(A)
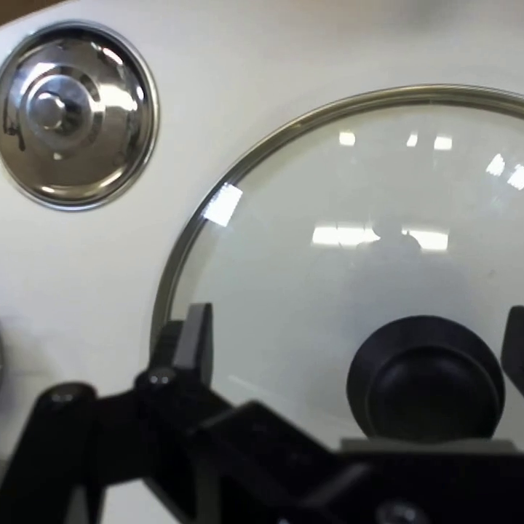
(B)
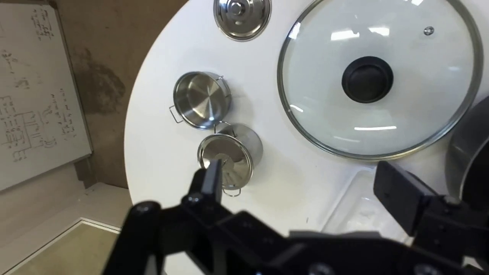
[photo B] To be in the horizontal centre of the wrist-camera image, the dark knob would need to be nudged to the left.
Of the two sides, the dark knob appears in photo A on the right.
